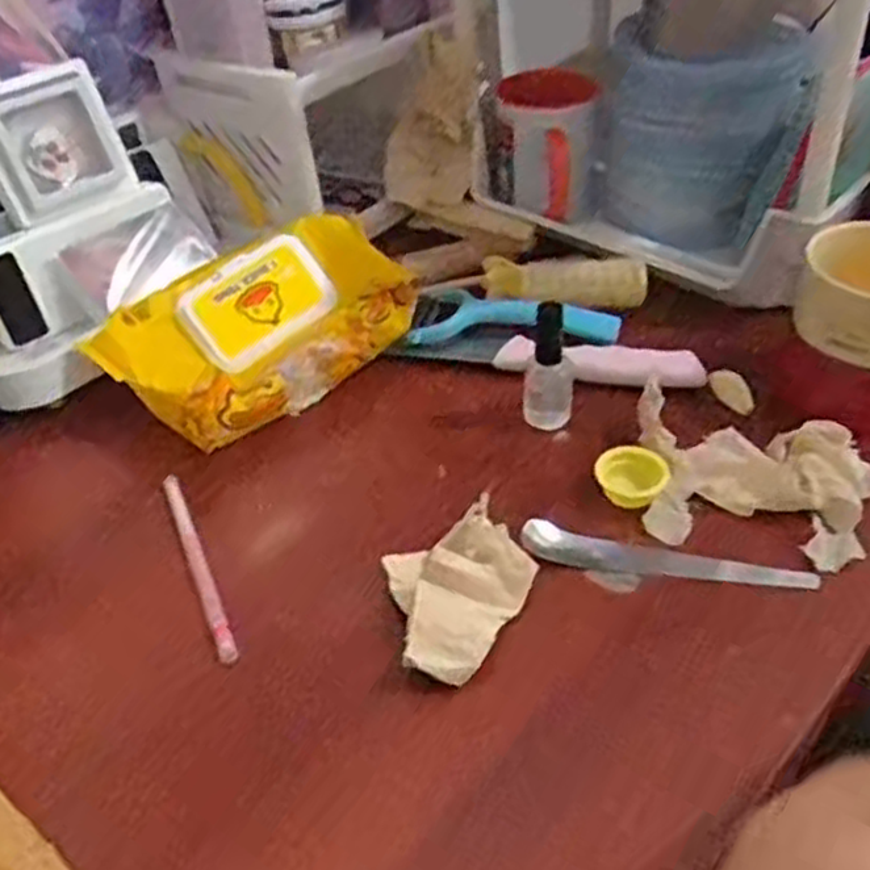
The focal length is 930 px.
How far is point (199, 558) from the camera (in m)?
0.482
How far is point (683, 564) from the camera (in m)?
0.462
